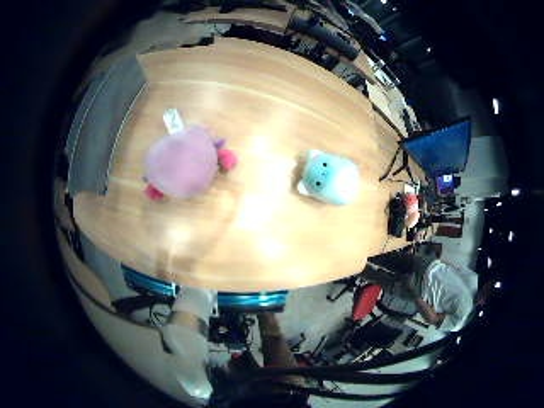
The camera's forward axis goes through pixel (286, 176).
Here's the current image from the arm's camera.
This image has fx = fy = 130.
Query: How much further from the camera does the tripod seen at x=396, y=160 appear to be than the wooden table seen at x=255, y=230? Measure in millimeters. Leave out the unit.
Result: 287
Query: Who's farther from the camera here, the spot at x=323, y=267 or the light blue plush toy seen at x=328, y=177?
Result: spot at x=323, y=267
Query: Pick the farther one: the spot at x=396, y=223 or the pink-purple plush toy seen at x=181, y=162.
Result: spot at x=396, y=223
Query: Which one's further back, the spot at x=349, y=90 or the spot at x=318, y=225?
Result: spot at x=349, y=90
Query: Quick one: depth of the spot at x=371, y=123? Measure in millimeters. Leave out the unit.
Result: 420
Query: Which is closer to where the photo was taken from, the spot at x=213, y=152 or the spot at x=320, y=162?
Result: spot at x=213, y=152
Query: Tell me the distance between the wooden table seen at x=255, y=230 and the pink-purple plush toy seen at x=181, y=162. Measure in millimeters. Leave out the unit.
Result: 186
